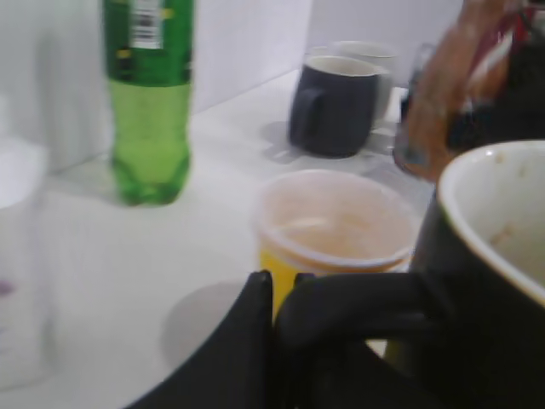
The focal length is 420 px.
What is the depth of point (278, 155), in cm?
42.0
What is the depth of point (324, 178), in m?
0.22
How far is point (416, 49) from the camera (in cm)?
68.6
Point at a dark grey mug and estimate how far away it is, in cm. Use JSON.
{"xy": [335, 103], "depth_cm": 39.8}
